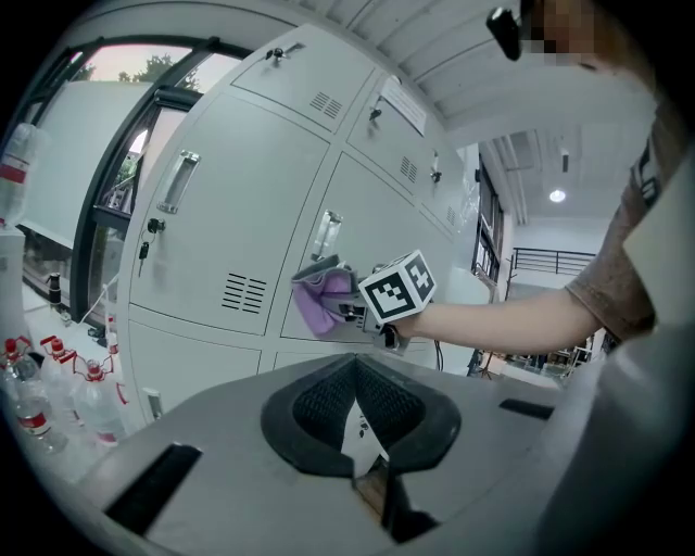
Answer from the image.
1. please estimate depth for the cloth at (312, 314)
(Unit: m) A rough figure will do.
Around 0.31 metres.
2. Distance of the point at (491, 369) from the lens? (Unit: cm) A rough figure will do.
That's 264 centimetres.
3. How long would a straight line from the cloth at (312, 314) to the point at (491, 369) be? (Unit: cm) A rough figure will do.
Roughly 441 centimetres in a straight line.
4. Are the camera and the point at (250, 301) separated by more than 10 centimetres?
yes
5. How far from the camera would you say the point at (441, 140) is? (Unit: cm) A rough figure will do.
It's about 52 centimetres away.
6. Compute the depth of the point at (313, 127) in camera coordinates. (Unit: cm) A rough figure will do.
27 centimetres or so.
